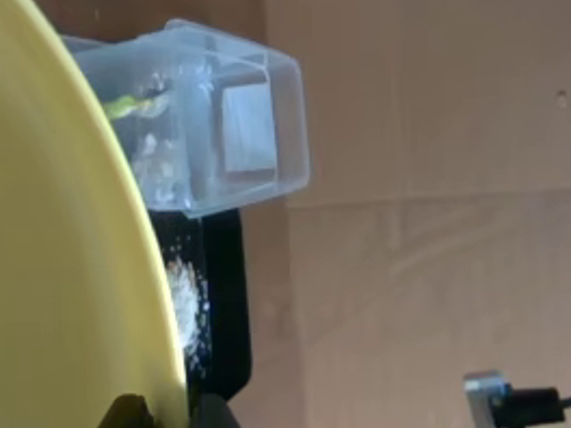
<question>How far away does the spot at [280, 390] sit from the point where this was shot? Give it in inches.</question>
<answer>38in.</answer>
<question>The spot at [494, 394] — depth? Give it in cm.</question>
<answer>47cm.</answer>
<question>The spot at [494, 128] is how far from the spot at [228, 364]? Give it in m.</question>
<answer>0.45m.</answer>
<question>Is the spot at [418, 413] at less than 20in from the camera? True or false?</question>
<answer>False.</answer>
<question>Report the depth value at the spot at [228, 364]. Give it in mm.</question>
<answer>742mm.</answer>
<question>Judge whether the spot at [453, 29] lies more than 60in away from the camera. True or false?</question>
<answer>False.</answer>
